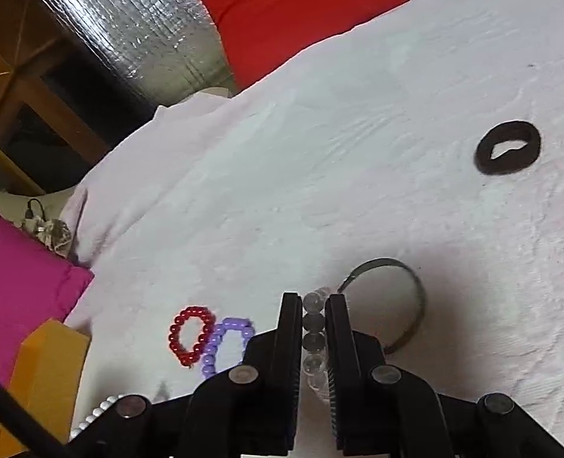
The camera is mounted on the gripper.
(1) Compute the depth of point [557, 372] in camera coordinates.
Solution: That's 124 mm.
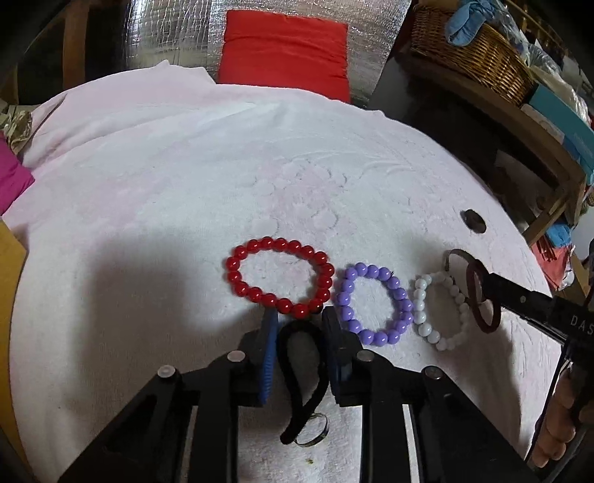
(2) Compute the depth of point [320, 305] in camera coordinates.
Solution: That's 132 mm.
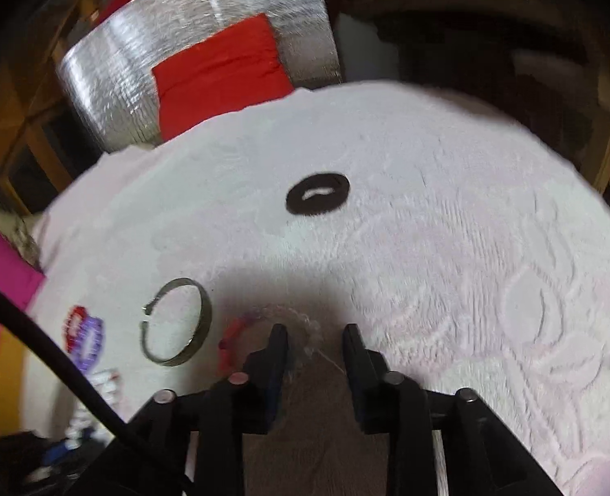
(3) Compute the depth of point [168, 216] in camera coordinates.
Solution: That's 245 mm.
